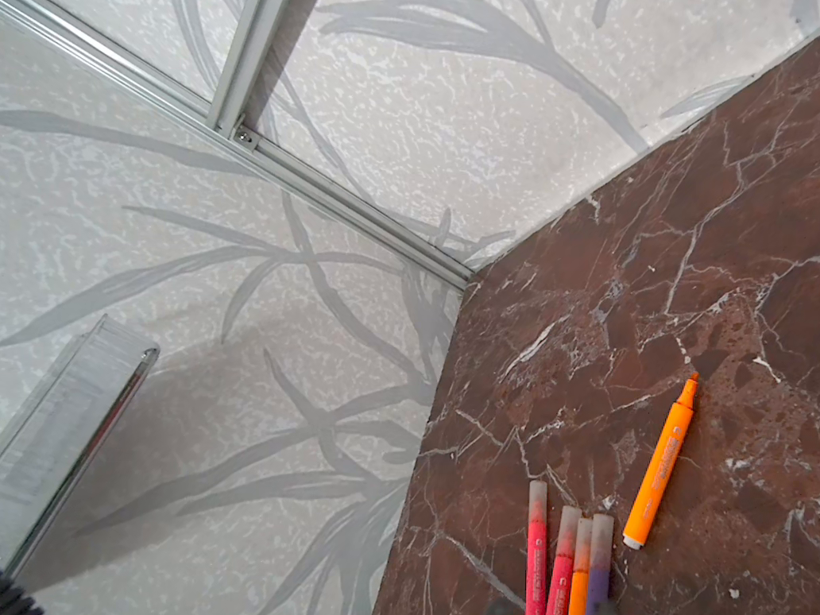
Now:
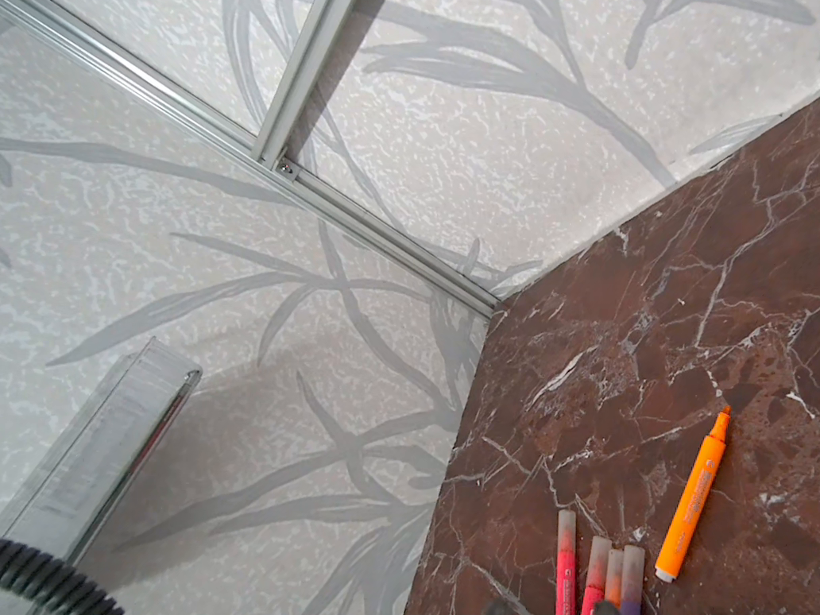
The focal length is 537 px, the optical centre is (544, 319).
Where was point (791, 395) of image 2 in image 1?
[758, 360]
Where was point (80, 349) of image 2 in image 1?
[30, 329]
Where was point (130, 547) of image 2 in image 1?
[93, 530]
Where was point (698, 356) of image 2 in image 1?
[668, 323]
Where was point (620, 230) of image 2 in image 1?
[592, 198]
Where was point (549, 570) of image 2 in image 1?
[521, 540]
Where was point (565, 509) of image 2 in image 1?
[536, 480]
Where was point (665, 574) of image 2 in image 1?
[633, 541]
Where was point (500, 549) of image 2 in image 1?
[473, 521]
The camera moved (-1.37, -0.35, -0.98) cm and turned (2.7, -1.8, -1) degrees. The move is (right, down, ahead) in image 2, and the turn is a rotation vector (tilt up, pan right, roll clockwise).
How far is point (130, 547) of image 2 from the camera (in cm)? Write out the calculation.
In image 1: (93, 530)
Lens distortion: small, but non-square pixels can throw off triangulation
Depth by eye ≈ 56.3 cm
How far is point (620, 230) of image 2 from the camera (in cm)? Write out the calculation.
In image 1: (592, 198)
Lens distortion: small
Without the rotation = (592, 198) rotated by (-2.7, 1.8, 1) degrees = (610, 225)
Shift in x = 610 − 620 = -10 px
Pixels from centre = 610 − 544 = 66 px
Depth = (focal length × move right − pixels from centre × move ahead) / shift = (537 × (-1.37) − 66 × (-0.98)) / (-10) = (-735.69 − (-64.68)) / (-10) = -671.01 / (-10) = 67.1 cm
